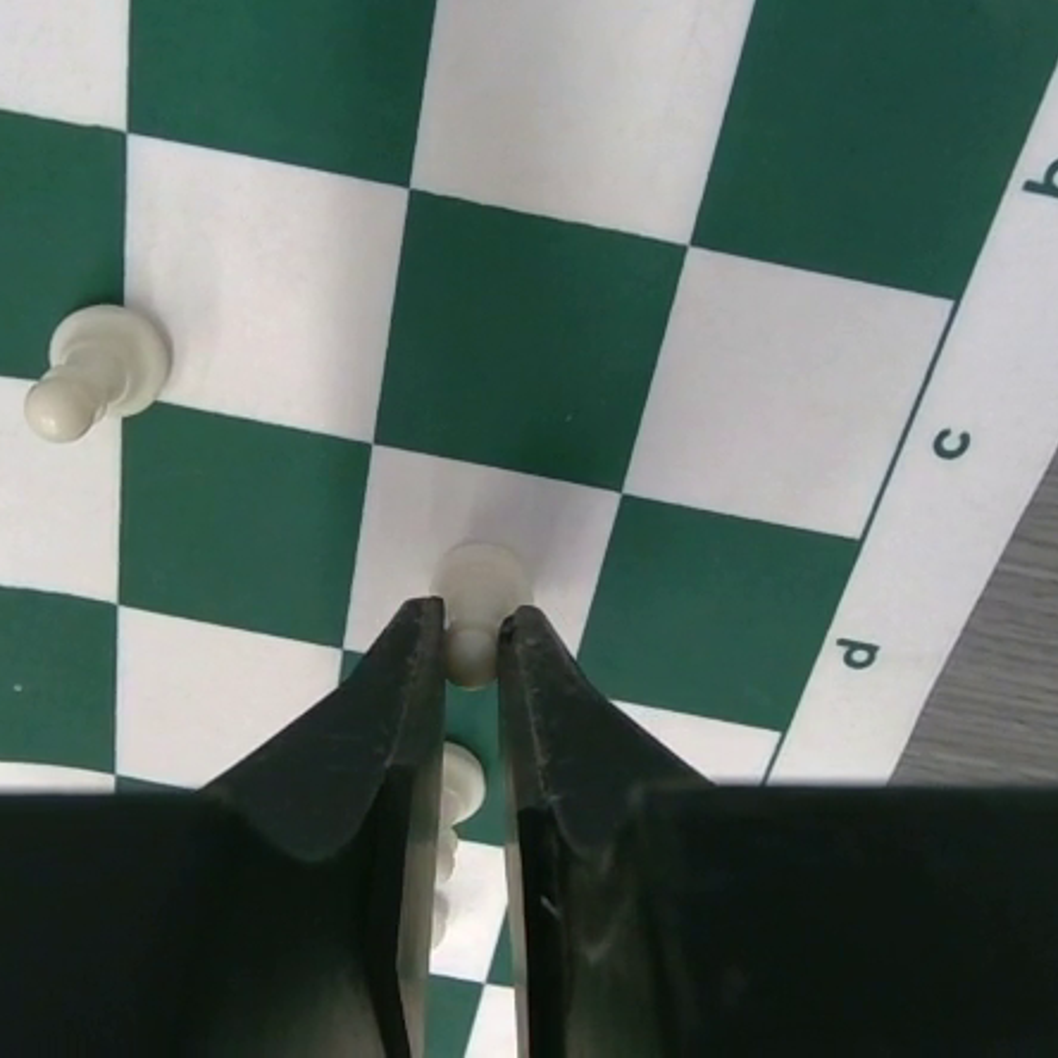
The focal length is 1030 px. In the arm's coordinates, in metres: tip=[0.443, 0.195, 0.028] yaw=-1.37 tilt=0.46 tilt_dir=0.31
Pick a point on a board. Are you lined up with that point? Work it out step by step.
Board: pixel (623, 222)
Where the gripper would land: (466, 623)
Offset right in the picture ≈ 0.020 m
Offset up in the picture ≈ 0.056 m
Picture right, in the arm's axes = (cos(yaw), sin(yaw)) = (cos(-1.37), sin(-1.37)) = (0.199, -0.980)
Picture up, in the arm's axes = (-sin(yaw), cos(yaw)) = (0.980, 0.199)
Move = offset right · picture right + offset up · picture up = 0.020 · (0.199, -0.980) + 0.056 · (0.980, 0.199) = (0.059, -0.008) m
Goal = tip + move = (0.443, 0.195) + (0.059, -0.008) = (0.502, 0.187) m
Length of the move = √(0.059² + (-0.008)²) = 0.060 m
Lined up (within 0.02 m)? 0.060 ≥ 0.02, so no
